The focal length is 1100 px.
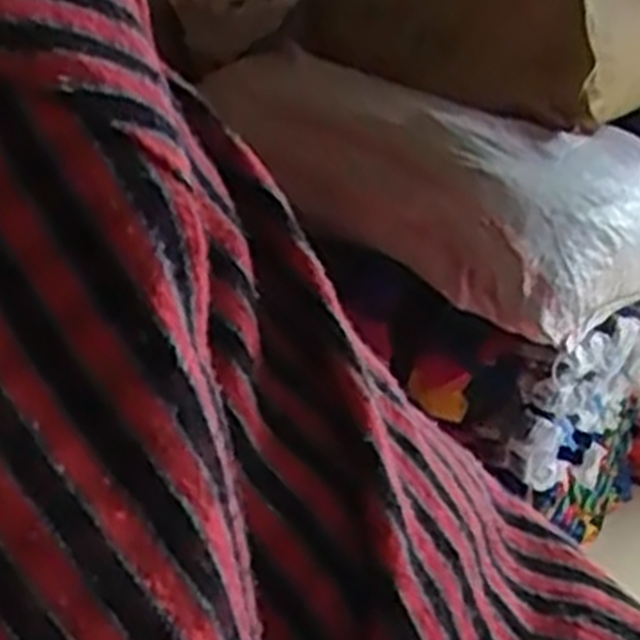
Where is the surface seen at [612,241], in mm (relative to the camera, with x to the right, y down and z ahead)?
(308, -83, 1161)

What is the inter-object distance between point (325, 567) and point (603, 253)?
99.4 cm

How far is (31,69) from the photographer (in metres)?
0.16

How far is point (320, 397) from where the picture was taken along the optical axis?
0.724 ft

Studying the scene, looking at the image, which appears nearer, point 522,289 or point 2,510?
point 2,510

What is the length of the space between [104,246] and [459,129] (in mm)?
1086

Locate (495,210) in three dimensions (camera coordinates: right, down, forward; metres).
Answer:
(0.176, -0.109, 1.104)

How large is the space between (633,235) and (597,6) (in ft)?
0.82

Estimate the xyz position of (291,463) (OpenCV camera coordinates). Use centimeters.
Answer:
(-0.5, 2.7, 20.8)

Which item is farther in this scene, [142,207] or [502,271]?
[502,271]

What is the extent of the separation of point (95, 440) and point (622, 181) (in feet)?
3.70

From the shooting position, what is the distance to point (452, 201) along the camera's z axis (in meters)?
1.14

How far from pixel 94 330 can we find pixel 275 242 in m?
0.08

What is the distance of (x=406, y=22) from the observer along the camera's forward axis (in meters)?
1.39

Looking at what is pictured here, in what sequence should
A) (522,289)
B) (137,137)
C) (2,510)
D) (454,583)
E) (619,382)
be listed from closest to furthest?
(2,510)
(137,137)
(454,583)
(522,289)
(619,382)

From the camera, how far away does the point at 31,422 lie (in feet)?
0.49

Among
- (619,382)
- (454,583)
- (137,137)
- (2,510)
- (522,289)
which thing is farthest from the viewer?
(619,382)

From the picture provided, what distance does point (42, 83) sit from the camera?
0.16m

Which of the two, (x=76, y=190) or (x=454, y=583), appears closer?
(x=76, y=190)

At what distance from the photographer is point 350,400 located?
0.22 metres

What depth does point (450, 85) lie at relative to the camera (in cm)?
133.0

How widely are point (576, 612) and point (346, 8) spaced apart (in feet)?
4.20

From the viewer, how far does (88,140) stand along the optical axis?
0.16 m
